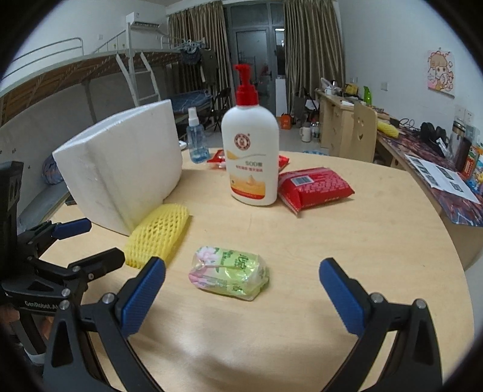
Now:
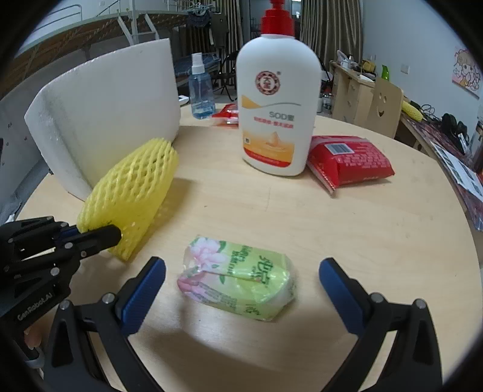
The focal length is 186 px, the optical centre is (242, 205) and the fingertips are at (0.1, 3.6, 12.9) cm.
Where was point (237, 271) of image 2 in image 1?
[226, 263]
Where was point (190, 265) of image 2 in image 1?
[197, 265]
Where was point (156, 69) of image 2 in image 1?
[162, 127]
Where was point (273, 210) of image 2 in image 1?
[254, 230]
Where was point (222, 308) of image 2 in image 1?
[218, 289]
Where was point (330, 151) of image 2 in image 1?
[294, 183]
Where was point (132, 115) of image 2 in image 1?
[149, 164]
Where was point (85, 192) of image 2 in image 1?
[113, 222]
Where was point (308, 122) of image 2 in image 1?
[273, 166]
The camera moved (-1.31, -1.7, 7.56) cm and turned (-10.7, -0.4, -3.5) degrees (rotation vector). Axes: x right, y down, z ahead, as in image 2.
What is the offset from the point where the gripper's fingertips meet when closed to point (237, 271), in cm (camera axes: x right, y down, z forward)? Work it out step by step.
Same point in image 1: (226, 263)
Lens distortion: small
Corrected for the turn = (226, 263) rotated by (10.7, 0.4, 3.5) degrees = (226, 226)
Disparity in y = 226 − 271 = -45 px
Pixels from centre = 226 − 205 = 21 px
Depth = (focal length × move down − pixels from centre × move ahead) ÷ disparity = (186 × (-1.7) − 21 × 7.56) ÷ (-45) = (-316.2 − 158.76) ÷ (-45) = -474.96 ÷ (-45) = 10.6 cm
Right of the camera ≈ -0.3 cm
Down from the camera ≈ 4.0 cm
Offset = (right, down, depth) − fingertips = (-0.3, 4.0, 10.6) − (0.1, 3.6, 12.9) = (-0.4, 0.4, -2.3) cm
Between the fingers? yes
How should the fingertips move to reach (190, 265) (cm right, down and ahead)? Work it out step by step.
Same point in image 1: (197, 265)
Lens distortion: small
Corrected for the turn = (197, 265) rotated by (10.7, 0.4, 3.5) degrees = (198, 226)
Disparity in y = 226 − 265 = -39 px
Pixels from centre = 226 − 205 = 21 px
Depth = (focal length × move down − pixels from centre × move ahead) ÷ disparity = (186 × (-1.7) − 21 × 7.56) ÷ (-39) = (-316.2 − 158.76) ÷ (-39) = -474.96 ÷ (-39) = 12.2 cm
Right of the camera ≈ -3.6 cm
Down from the camera ≈ 4.2 cm
Offset = (right, down, depth) − fingertips = (-3.6, 4.2, 12.2) − (0.1, 3.6, 12.9) = (-3.7, 0.6, -0.7) cm
Between the fingers? maybe
